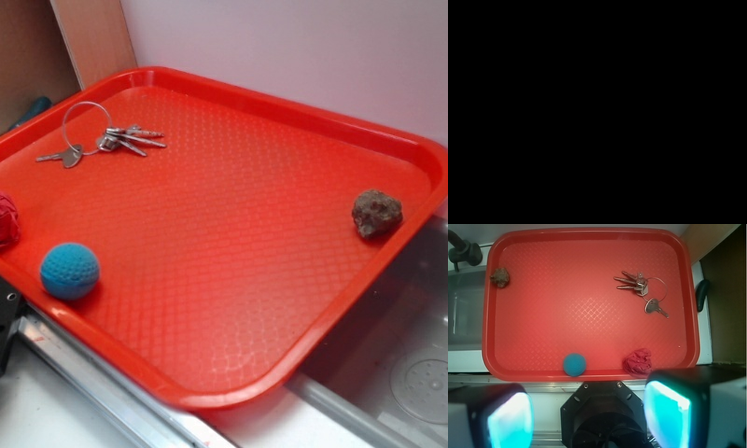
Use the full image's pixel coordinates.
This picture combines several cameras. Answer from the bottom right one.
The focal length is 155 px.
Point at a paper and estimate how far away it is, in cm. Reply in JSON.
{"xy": [638, 362], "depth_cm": 27.7}
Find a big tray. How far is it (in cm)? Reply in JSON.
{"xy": [587, 302], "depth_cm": 30.9}
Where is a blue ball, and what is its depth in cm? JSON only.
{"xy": [574, 365], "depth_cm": 27.0}
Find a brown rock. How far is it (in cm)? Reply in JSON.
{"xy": [499, 277], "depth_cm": 29.7}
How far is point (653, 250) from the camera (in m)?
0.318
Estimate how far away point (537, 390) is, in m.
0.300
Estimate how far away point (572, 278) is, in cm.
31.3
